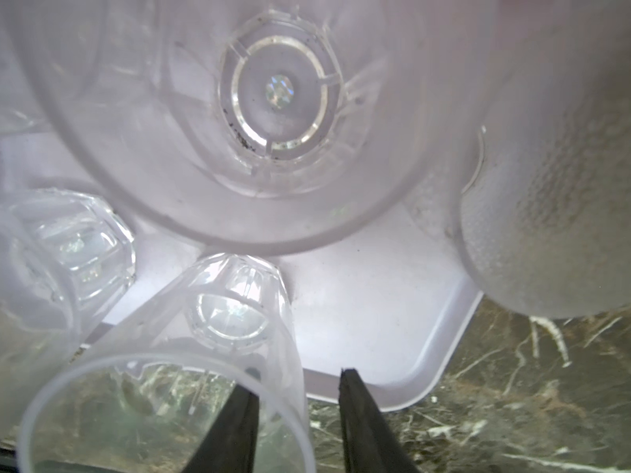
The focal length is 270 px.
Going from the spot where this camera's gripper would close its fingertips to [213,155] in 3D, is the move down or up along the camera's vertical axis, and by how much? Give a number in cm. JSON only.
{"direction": "up", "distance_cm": 8.9}

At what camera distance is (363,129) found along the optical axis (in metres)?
0.135

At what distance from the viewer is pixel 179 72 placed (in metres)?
0.121

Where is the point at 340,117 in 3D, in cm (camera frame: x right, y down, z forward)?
(1.2, -5.6, 13.3)

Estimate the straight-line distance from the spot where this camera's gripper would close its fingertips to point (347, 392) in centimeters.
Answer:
2.1

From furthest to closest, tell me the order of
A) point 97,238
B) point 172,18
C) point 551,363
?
point 551,363
point 97,238
point 172,18

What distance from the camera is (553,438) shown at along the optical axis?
0.219m

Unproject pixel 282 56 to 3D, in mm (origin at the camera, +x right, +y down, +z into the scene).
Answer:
(-16, -79, 123)

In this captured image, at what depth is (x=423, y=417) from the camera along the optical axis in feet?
0.666

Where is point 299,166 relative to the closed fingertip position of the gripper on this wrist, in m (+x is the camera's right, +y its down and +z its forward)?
(-0.002, -0.084, 0.044)

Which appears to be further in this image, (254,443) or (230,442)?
(254,443)

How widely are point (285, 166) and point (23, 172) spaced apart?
0.439 feet

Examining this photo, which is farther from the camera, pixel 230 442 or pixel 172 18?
pixel 172 18

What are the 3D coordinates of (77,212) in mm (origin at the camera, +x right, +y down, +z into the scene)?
(-127, -12, 134)

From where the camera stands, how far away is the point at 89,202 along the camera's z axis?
0.439 ft

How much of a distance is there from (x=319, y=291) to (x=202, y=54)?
130 millimetres

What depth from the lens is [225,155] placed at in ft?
0.437

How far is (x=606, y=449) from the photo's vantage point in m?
0.226

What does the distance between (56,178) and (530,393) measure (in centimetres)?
32.7

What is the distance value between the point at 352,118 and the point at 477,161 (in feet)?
0.230

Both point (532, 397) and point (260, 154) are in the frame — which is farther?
point (532, 397)

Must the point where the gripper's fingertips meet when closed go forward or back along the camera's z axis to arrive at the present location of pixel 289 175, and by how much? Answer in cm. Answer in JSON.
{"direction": "forward", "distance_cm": 4.5}

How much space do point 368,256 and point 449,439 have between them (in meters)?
0.163

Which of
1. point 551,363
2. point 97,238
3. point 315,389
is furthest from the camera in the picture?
point 551,363

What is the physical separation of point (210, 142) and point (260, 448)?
0.127m

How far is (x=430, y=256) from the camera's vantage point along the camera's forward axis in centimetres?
16.0

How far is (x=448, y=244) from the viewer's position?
0.158m
